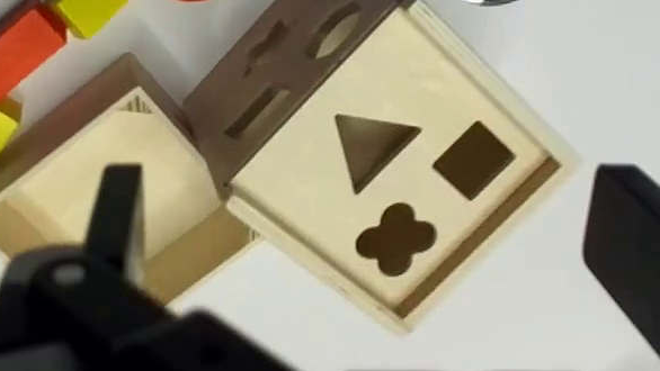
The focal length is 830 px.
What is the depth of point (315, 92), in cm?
40.6
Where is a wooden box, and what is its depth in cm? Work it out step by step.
Position in the image: (383, 156)
Edge pixels: (247, 33), (481, 253)
Size in the image = sqrt((481 - 247)^2 + (253 - 33)^2) = 321 px
Real size: about 18.8 cm
Depth = focal length * real size / size in the image = 830 * 18.8 / 321 = 48.6 cm
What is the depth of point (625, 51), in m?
0.585
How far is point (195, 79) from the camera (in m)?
0.535
